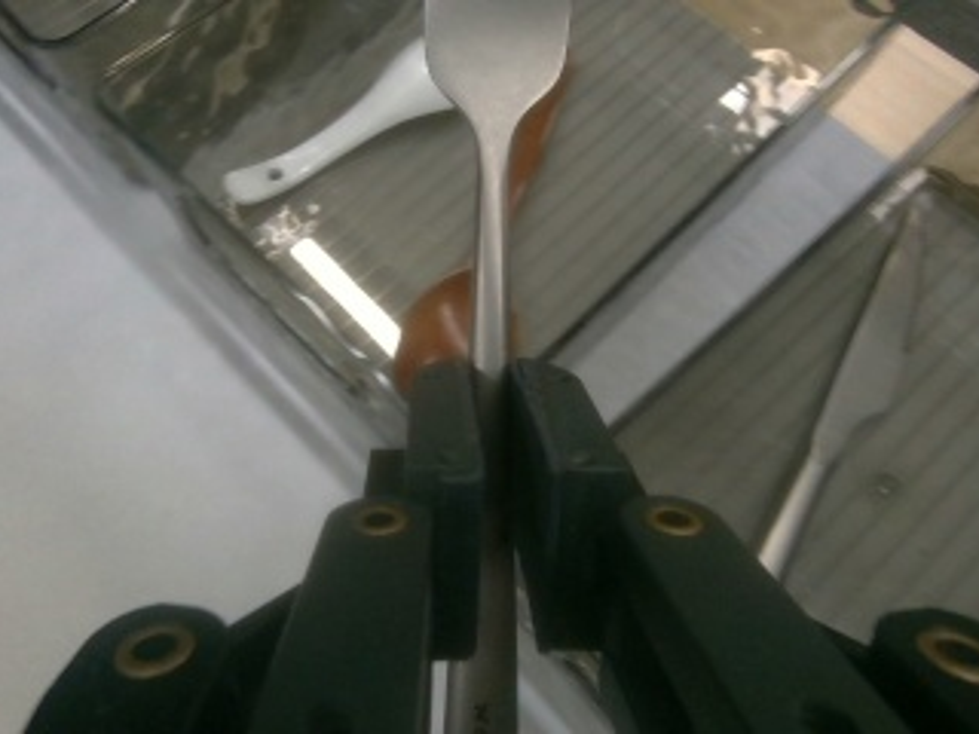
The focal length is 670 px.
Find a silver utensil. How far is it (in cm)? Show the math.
Location: (861, 392)
Edge pixels: (834, 379), (888, 402)
Size in the image = sqrt((888 - 834)^2 + (402 - 379)^2) = 59 px
Physical size: about 2.1 cm
Depth = focal length * physical size / size in the image = 670 * 2.1 / 59 = 23.8 cm
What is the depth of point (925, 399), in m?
0.244
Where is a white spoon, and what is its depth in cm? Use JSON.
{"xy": [402, 99], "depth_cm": 27.1}
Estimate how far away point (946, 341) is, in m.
0.252
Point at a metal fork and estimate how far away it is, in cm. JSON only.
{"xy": [497, 38], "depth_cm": 12.8}
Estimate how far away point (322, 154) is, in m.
0.271
